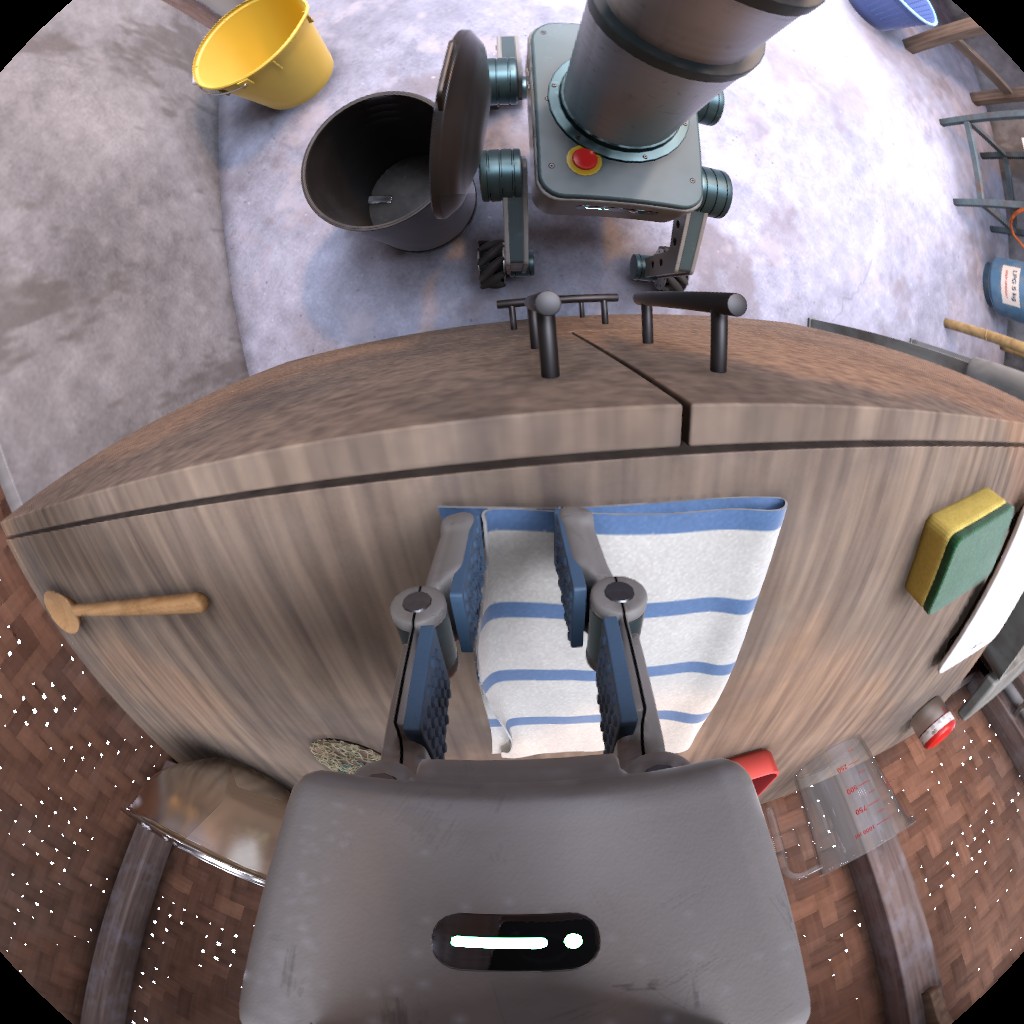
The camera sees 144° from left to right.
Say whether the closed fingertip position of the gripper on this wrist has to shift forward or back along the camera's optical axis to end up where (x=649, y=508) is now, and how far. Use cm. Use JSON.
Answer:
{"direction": "forward", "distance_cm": 2.3}

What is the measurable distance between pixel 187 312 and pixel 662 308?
110.1cm

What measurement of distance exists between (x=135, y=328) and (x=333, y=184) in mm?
470

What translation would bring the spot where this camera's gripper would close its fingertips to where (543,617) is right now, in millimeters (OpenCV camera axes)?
(12, 33, 51)

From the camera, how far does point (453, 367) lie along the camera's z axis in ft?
0.86

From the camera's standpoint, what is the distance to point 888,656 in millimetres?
232

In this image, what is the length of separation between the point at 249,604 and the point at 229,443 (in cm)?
8.9

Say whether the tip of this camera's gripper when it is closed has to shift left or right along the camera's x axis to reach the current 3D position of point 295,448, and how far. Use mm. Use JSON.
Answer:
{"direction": "left", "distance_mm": 90}

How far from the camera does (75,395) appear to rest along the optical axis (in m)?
0.37

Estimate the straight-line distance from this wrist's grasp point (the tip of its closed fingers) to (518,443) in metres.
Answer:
0.04

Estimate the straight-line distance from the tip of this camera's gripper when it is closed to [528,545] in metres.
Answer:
0.03

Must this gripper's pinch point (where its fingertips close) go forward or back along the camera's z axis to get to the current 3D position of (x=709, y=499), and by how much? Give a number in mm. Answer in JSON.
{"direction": "forward", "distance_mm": 20}

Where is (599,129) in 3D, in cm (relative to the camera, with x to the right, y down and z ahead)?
(10.6, -46.5, 33.1)

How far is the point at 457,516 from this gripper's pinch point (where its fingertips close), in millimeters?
26

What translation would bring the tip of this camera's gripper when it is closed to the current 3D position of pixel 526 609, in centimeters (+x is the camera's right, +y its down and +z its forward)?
(0.4, 2.8, 4.9)

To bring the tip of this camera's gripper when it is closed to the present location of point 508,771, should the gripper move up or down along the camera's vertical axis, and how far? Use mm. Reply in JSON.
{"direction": "down", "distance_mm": 23}

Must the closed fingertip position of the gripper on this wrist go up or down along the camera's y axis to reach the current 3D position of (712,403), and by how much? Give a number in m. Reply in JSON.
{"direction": "up", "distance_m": 0.059}

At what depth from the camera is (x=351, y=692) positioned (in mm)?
225

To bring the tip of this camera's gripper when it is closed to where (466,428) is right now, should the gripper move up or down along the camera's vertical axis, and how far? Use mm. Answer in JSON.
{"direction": "up", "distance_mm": 47}

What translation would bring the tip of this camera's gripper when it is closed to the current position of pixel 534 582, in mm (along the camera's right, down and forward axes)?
(7, 14, 40)
